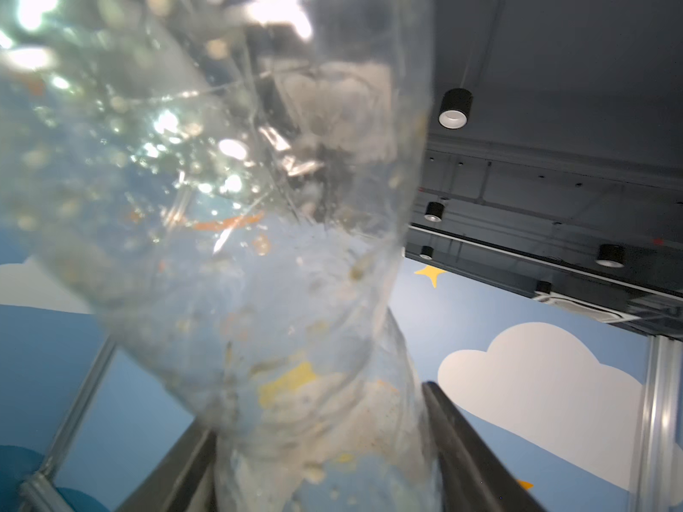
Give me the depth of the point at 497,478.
7.0 centimeters.

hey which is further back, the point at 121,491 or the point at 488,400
The point at 121,491.

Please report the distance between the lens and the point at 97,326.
76.3 centimeters.

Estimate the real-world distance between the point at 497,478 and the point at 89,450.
113.4 centimeters.

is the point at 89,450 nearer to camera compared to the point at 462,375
No.

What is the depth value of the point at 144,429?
76.4 centimeters.

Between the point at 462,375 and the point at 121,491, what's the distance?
89.9 centimeters.

